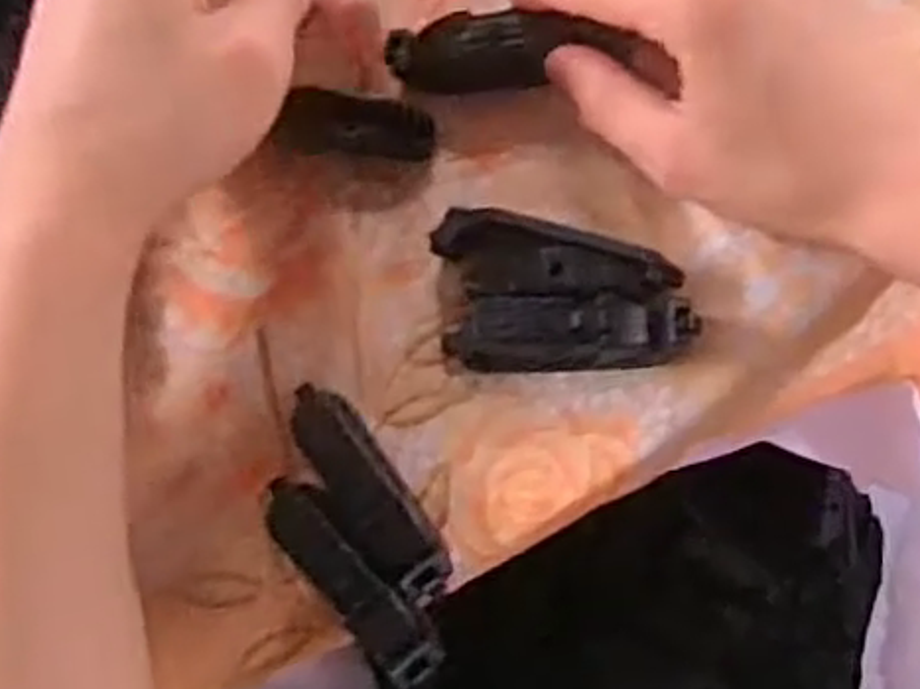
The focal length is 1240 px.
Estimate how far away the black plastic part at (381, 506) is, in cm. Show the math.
Edge pixels: (296, 390), (435, 596)
True size ≈ 7.2 cm
Size in pixels = √((435 − 296)² + (596 − 390)²) = 249 px
Distance from the camera = focal length × true size / size in pixels = 1240 × 7.2 / 249 = 35.9 cm
